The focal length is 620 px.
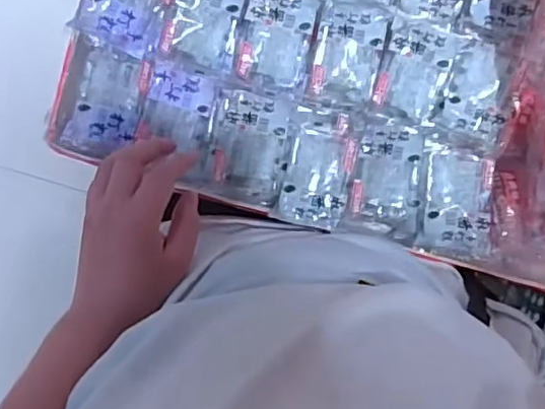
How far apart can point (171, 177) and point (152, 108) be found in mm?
142

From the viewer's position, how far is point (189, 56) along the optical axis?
22.36 inches

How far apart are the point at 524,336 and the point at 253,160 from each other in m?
0.285

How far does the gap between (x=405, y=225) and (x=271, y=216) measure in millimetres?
132

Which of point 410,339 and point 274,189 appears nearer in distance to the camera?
point 410,339

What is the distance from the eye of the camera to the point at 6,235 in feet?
6.843

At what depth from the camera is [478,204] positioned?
57.1cm

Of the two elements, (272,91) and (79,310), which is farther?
(272,91)

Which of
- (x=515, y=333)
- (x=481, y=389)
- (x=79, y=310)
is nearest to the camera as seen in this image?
(x=481, y=389)

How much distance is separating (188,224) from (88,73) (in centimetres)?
19.8

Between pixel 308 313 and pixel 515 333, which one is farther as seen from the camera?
pixel 515 333

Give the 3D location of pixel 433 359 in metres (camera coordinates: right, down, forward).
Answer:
(0.091, 0.086, 0.352)

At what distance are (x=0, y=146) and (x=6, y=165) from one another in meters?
0.066

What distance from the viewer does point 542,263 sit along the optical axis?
613 millimetres

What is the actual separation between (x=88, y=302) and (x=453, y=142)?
1.133 feet

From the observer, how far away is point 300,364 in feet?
1.041

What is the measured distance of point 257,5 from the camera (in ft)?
1.833

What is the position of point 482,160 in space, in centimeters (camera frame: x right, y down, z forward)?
(19.7, -4.1, 56.8)

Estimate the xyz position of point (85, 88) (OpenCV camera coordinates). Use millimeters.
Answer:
(-175, -110, 583)

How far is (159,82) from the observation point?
1.902ft

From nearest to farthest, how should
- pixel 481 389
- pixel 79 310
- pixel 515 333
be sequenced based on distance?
pixel 481 389 < pixel 79 310 < pixel 515 333

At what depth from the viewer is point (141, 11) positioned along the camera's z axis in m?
0.561

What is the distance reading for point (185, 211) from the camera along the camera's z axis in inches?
19.38
